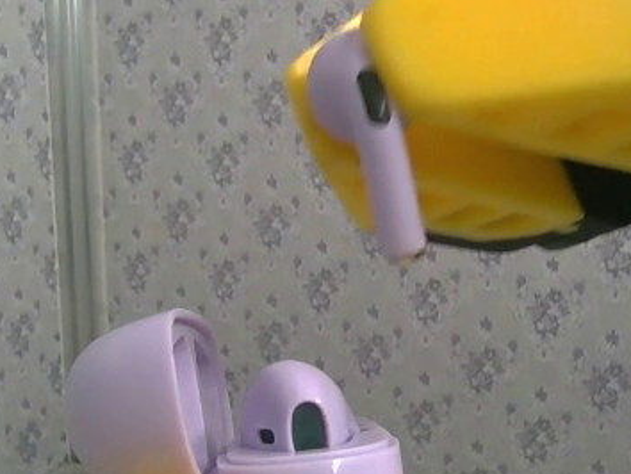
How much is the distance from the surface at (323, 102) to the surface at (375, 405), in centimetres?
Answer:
Approximately 68.4 centimetres.
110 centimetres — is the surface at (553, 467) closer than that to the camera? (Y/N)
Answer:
Y
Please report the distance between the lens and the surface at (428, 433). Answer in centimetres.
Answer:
Depth: 72.2 centimetres.
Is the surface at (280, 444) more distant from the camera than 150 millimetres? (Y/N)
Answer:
N
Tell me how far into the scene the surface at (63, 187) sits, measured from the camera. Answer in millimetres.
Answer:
820 millimetres or so.
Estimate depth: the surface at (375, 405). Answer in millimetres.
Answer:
Its depth is about 740 millimetres.
